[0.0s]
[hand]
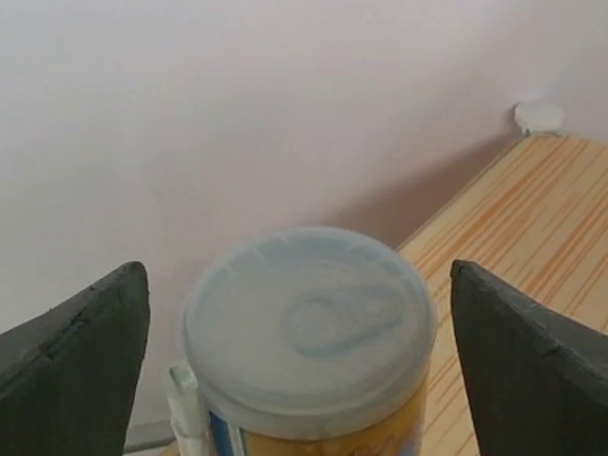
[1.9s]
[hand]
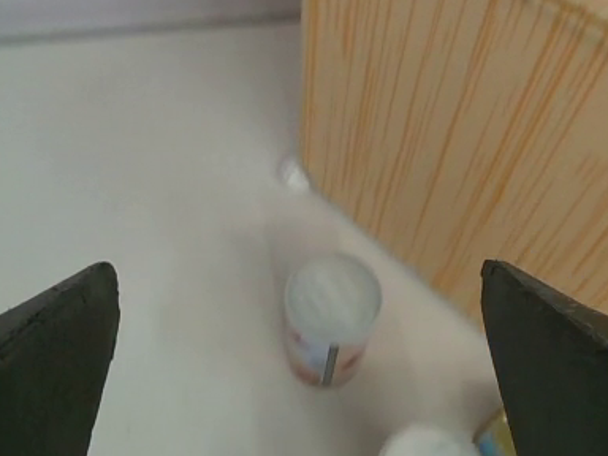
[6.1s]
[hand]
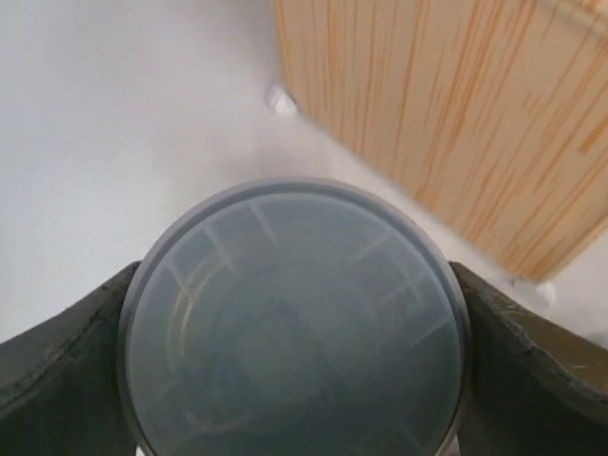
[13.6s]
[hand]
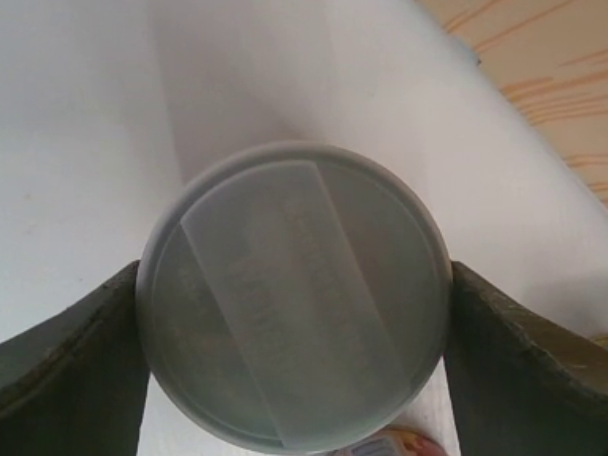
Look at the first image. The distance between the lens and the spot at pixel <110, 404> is 12.1 cm.
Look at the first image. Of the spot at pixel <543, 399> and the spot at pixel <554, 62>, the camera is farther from the spot at pixel <554, 62>.
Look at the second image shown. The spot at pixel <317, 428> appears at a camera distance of 49.7 cm.
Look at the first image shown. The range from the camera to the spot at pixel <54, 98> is 39.4 cm.
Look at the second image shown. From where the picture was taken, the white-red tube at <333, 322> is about 41.3 cm away.
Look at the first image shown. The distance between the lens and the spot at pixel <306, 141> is 45.7 cm.
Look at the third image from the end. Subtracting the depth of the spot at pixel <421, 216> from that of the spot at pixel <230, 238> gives 9.0 cm.
